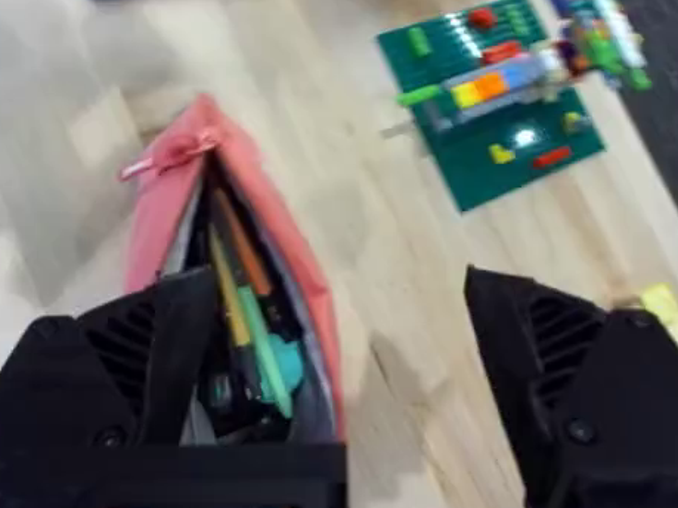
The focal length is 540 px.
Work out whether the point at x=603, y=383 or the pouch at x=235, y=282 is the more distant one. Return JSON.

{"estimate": "pouch at x=235, y=282"}

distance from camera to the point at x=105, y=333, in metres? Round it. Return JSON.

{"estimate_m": 0.14}

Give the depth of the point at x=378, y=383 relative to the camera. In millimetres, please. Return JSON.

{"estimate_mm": 379}

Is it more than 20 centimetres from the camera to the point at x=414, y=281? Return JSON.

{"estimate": true}

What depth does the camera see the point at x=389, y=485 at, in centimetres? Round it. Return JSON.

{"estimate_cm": 37}

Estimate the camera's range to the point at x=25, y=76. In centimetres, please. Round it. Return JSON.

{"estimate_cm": 36}

